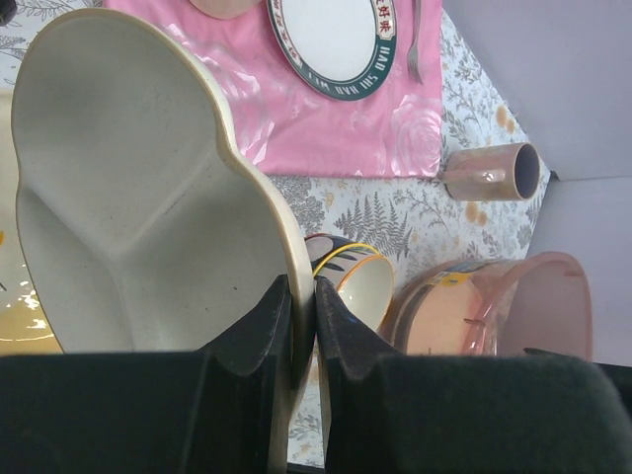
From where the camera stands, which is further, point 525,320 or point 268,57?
point 525,320

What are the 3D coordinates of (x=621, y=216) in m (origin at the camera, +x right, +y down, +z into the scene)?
(0.644, -0.049, 0.786)

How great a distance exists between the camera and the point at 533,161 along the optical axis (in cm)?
58.3

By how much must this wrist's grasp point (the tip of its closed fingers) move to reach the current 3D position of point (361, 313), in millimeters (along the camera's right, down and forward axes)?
(59, 60, 263)

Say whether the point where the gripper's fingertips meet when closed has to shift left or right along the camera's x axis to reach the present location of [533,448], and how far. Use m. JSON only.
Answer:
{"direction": "right", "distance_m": 0.018}

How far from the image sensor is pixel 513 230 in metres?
0.796

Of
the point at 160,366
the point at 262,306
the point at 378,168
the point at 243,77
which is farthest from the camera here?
the point at 378,168

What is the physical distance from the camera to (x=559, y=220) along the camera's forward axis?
0.869 metres

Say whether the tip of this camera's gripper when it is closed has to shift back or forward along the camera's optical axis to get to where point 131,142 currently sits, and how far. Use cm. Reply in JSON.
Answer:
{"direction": "forward", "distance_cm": 3.5}

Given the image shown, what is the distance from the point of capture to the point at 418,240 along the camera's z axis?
23.97 inches

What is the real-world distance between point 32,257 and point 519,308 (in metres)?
0.785

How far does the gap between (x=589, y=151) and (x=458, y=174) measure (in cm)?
40.6

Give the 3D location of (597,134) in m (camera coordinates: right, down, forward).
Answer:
(0.563, -0.206, 0.743)

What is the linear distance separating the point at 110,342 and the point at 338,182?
0.345 meters

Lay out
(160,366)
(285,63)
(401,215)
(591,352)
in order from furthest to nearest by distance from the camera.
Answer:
(591,352), (401,215), (285,63), (160,366)

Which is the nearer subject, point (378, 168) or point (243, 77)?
point (243, 77)

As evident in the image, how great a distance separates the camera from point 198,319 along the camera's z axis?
0.189 m

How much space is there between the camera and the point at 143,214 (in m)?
0.192

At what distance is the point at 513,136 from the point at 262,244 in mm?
771

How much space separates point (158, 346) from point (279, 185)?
0.277 metres

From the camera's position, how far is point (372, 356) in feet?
0.247

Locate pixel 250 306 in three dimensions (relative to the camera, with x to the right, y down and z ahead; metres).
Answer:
(-0.026, 0.029, 0.172)

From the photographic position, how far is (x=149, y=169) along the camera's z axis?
0.605 ft

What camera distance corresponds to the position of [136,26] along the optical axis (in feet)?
0.480

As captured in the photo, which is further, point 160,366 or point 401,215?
point 401,215

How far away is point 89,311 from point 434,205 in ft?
1.737

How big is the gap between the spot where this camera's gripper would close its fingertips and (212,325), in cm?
6.1
